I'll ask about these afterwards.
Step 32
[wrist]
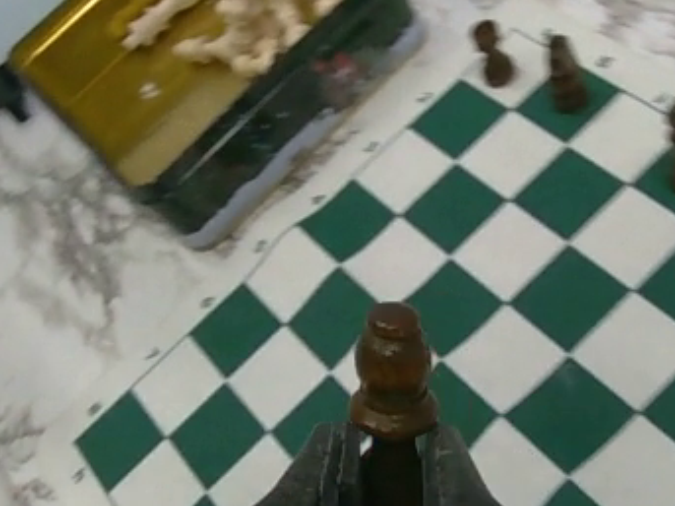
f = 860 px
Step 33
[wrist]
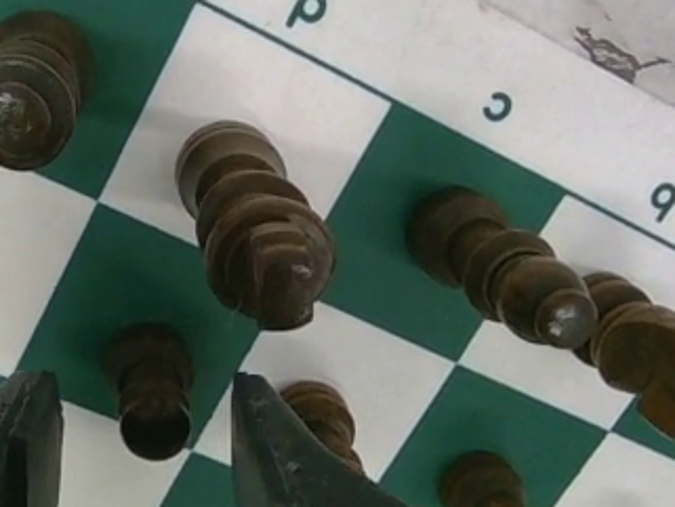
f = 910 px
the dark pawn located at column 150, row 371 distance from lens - 15 cm
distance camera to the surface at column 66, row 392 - 16 cm
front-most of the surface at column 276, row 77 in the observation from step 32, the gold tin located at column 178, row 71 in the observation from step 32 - the surface at column 276, row 77 in the observation from step 32
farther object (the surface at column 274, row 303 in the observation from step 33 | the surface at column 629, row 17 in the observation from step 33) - the surface at column 629, row 17 in the observation from step 33
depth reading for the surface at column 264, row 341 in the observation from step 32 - 40 cm
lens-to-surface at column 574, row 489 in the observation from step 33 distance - 20 cm
